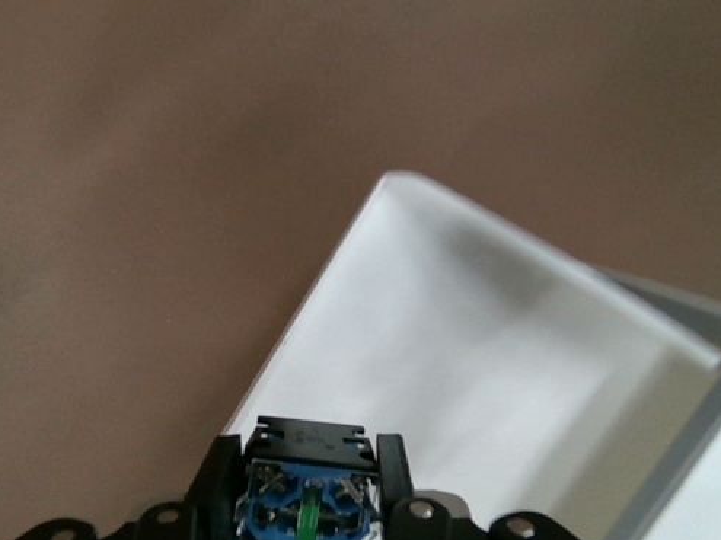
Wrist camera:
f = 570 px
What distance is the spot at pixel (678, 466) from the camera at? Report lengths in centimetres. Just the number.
26.8
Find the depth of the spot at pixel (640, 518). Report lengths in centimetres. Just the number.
27.0
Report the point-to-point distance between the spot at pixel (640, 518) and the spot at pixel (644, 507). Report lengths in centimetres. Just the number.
0.6
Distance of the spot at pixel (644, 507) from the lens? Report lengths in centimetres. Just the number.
27.1
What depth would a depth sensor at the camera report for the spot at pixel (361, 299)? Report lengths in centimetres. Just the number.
24.4
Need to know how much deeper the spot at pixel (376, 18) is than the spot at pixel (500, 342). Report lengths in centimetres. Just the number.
14.5
